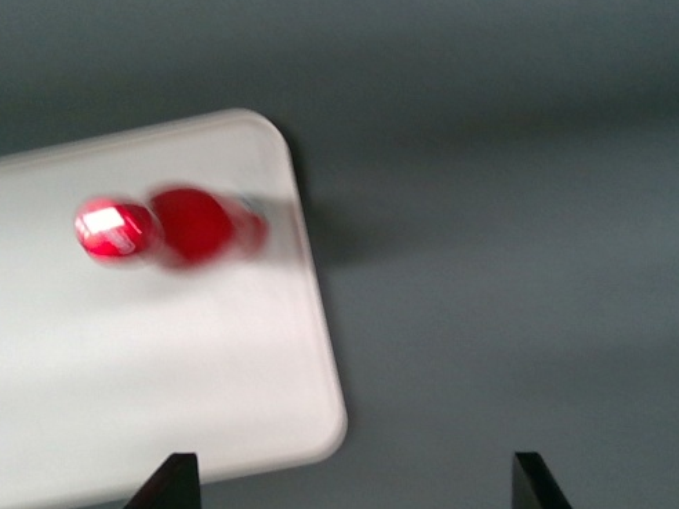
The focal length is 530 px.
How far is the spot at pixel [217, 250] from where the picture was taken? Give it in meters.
Roughly 0.326 m from the viewpoint.
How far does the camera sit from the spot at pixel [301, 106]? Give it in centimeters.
Maybe 40.9 cm.
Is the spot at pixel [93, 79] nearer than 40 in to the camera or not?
yes
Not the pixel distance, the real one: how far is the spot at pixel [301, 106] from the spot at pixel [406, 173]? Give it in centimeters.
Roughly 9.3 cm.
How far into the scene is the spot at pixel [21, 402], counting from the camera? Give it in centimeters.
Close to 44.0 cm.
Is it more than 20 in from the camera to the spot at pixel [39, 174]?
no
